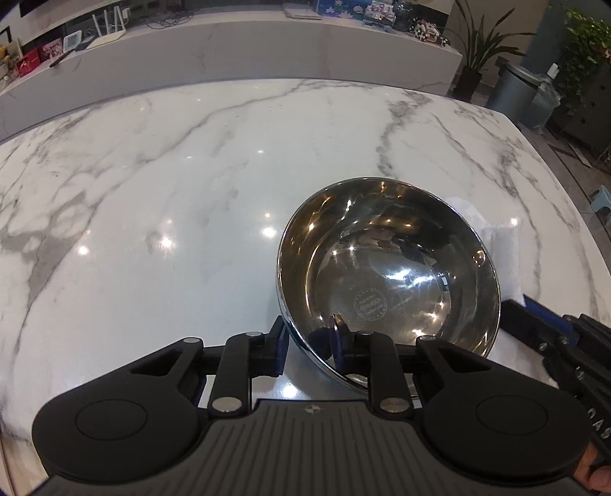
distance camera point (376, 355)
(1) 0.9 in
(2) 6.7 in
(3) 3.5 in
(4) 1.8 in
(3) 3.5 in
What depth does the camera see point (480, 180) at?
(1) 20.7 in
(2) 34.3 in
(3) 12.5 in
(3) 12.5 in
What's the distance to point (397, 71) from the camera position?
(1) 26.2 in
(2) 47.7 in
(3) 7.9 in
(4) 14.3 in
(2) 47.7 in
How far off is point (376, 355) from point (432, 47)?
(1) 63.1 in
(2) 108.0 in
(1) 63.1 in
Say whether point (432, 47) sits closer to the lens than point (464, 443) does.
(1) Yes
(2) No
(2) No
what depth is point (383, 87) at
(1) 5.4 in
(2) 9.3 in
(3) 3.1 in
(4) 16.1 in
(4) 16.1 in
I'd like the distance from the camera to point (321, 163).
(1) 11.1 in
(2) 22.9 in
(1) 11.1 in
